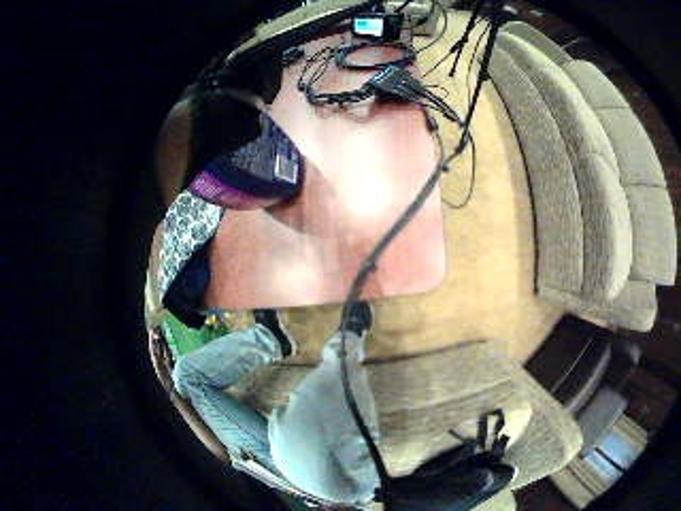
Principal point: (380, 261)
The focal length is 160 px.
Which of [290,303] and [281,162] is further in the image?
[290,303]

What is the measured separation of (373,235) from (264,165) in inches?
5.56

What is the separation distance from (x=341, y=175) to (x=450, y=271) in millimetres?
603

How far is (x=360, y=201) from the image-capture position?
194 millimetres

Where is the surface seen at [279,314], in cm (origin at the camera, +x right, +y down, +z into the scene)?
(-50.9, 26.7, 70.3)

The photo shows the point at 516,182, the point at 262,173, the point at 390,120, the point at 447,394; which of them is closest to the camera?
the point at 262,173

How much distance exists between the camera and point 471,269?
64.7 centimetres

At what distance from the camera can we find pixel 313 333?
0.705m

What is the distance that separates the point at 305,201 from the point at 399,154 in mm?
139

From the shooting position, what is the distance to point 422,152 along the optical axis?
0.182 m

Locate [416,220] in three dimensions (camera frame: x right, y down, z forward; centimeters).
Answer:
(4.3, -5.0, 19.1)

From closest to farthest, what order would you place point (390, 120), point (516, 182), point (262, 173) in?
point (262, 173) < point (390, 120) < point (516, 182)

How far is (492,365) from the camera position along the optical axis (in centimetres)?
45.9

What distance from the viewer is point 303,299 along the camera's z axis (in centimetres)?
20.7

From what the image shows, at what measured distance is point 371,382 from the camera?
0.556 meters

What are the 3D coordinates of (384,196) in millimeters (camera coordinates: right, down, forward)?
(4, -79, 191)

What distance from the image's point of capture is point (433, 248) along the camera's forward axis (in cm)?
19.2

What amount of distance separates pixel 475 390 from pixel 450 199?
0.721 meters

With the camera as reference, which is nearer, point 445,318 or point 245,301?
point 245,301

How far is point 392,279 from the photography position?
0.652ft

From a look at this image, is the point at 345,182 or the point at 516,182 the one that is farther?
the point at 516,182

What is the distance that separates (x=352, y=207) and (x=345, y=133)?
0.390ft

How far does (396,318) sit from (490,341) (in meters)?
0.468
